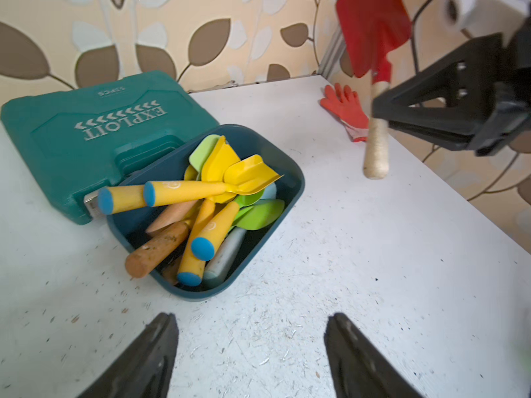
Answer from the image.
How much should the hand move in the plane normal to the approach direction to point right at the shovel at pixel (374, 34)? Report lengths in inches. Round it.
5 inches to the right; 5 inches up.
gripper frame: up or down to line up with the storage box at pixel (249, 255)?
Down.
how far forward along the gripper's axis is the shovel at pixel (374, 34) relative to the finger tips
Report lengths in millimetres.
Approximately 199 millimetres.
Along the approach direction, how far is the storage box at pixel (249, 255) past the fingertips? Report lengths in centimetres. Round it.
Approximately 13 centimetres.
